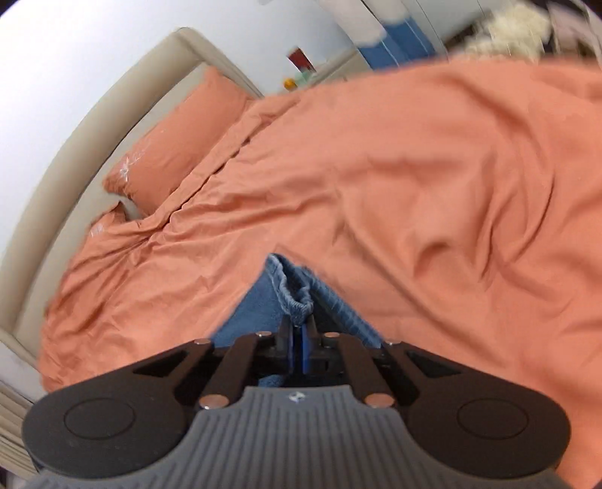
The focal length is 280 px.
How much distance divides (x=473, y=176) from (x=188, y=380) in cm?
22.8

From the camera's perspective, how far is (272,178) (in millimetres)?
451

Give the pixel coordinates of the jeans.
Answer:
[289, 289]

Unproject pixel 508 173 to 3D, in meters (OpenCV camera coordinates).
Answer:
(0.176, -0.067, 0.179)

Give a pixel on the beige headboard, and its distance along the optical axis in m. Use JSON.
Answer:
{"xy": [97, 137], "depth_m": 0.922}

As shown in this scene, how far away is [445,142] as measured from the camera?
0.242 metres

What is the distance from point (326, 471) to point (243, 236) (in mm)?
393

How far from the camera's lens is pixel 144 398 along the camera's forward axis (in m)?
0.052

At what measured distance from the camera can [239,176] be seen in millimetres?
577

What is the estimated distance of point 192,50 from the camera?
3.261 ft

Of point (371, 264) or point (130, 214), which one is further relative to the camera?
point (130, 214)

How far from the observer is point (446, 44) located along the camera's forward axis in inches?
51.48

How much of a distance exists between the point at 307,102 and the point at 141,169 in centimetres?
64.5

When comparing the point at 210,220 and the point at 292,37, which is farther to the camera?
the point at 292,37

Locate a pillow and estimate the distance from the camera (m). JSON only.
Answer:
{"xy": [177, 151], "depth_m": 0.890}

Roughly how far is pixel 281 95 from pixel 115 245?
2.437 ft

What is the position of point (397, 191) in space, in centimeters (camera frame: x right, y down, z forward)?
(9.9, -6.2, 26.6)

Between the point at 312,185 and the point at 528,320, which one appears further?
the point at 312,185

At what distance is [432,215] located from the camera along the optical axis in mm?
209

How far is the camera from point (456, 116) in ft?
0.840
